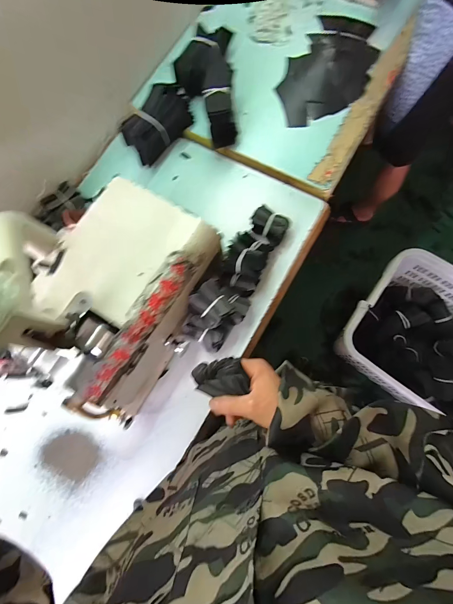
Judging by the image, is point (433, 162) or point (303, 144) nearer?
point (303, 144)

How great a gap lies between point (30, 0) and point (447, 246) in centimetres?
163.0

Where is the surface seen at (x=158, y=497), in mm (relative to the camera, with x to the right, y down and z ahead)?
(-98, 281, 417)

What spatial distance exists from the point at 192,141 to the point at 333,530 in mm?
740

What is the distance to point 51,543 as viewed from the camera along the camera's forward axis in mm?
514

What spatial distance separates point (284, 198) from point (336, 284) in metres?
0.998

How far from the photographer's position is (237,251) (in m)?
0.546

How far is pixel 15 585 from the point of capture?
272 mm

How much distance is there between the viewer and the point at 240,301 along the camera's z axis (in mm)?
565

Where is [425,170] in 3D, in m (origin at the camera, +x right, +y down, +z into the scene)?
(1.035, -0.683, 1.511)

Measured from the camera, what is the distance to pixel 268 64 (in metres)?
0.705

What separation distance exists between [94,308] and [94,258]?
0.281ft

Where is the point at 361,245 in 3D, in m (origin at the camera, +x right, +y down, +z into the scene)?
(0.655, -0.274, 1.415)

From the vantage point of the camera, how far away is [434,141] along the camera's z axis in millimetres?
1472

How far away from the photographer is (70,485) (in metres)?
0.538

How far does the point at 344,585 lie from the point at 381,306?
3.567 ft

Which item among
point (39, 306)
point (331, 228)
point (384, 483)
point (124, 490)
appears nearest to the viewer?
point (384, 483)

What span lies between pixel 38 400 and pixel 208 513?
46.0 cm

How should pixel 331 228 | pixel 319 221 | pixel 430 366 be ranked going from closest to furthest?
1. pixel 319 221
2. pixel 430 366
3. pixel 331 228

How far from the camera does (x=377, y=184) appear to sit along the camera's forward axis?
1.207 m

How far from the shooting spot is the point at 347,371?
1284 millimetres

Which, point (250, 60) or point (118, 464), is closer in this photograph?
point (118, 464)

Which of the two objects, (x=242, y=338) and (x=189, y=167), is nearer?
(x=242, y=338)
